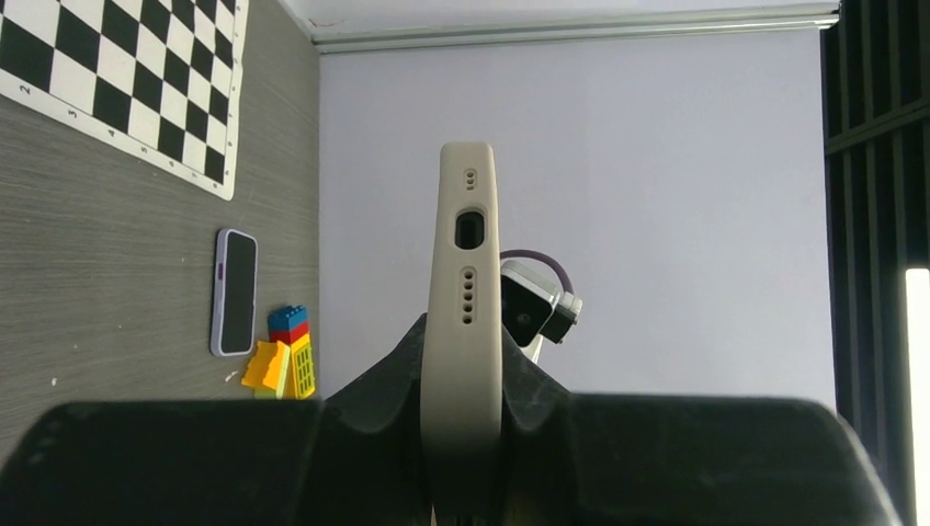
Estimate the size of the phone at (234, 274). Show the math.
Actual size ≈ 15.4 cm
Opposite edges: (231, 356), (237, 230)
Apparent size = sqrt((237 - 231)^2 + (356 - 230)^2) = 126 px
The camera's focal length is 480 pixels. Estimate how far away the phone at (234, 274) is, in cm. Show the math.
Distance from the camera = focal length * actual size / apparent size = 480 * 15.4 / 126 = 58.7 cm
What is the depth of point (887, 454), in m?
2.18
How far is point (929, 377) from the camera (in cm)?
195.6
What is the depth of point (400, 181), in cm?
89.9
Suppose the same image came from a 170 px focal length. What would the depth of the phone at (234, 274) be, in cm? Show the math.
Distance from the camera = focal length * actual size / apparent size = 170 * 15.4 / 126 = 20.8 cm
